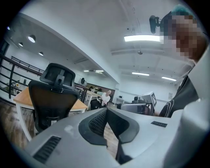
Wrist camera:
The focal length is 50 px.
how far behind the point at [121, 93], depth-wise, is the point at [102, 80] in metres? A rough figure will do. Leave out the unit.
1.0
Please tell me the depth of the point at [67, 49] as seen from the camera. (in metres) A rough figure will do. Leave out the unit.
3.0
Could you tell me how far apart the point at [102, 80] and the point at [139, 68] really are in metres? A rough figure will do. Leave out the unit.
4.0
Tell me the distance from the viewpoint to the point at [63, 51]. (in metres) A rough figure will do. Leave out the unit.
3.2
